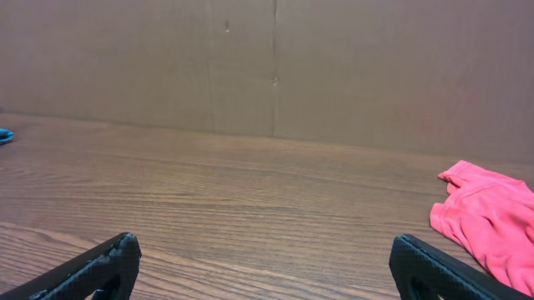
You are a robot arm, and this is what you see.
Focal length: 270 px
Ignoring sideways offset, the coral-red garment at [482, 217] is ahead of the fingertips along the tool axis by 8.8 in.
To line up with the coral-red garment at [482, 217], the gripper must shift right.
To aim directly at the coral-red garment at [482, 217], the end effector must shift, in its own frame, down.
